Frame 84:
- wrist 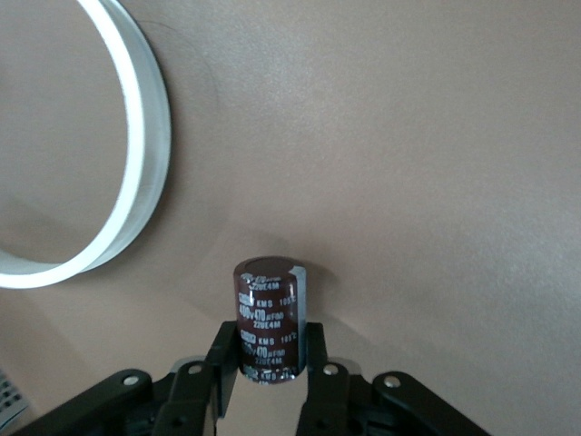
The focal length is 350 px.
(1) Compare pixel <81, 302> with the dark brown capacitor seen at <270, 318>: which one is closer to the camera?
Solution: The dark brown capacitor seen at <270, 318>
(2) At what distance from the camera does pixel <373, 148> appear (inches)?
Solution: 6.2in
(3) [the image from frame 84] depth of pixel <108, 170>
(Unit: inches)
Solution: 7.1in
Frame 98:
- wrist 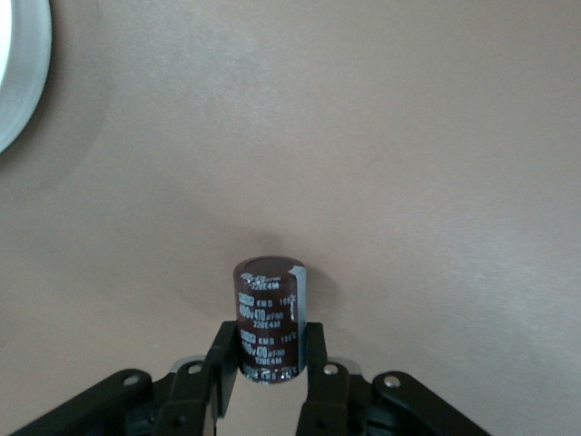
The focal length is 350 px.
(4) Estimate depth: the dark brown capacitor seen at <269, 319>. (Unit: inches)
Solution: 5.4in
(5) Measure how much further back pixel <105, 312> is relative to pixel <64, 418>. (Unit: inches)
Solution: 3.9in
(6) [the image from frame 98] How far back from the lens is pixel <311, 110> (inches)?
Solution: 6.8in
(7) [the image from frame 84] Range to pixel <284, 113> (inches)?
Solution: 6.4in
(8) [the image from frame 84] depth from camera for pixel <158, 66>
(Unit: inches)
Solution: 6.6in
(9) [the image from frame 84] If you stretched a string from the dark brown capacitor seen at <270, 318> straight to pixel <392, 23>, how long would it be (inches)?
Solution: 5.2in
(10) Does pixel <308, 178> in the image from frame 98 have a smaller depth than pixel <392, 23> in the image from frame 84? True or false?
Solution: False
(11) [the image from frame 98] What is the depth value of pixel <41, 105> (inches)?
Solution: 7.2in
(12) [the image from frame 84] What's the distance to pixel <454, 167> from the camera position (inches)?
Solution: 6.0in
